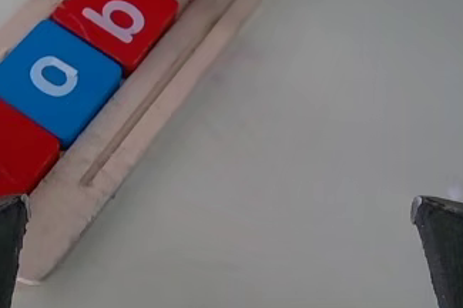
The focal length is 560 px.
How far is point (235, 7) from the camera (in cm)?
19.6
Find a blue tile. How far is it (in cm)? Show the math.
Position in the image: (54, 79)
Opposite edges: (15, 48), (98, 111)
Span in the image = √((98 - 15)² + (111 - 48)²) = 104 px
True span ≈ 3.2 cm
Depth = focal length · true span / span in the image = 560 · 3.2 / 104 = 17.2 cm
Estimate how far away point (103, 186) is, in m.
0.166
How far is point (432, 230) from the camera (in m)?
0.096
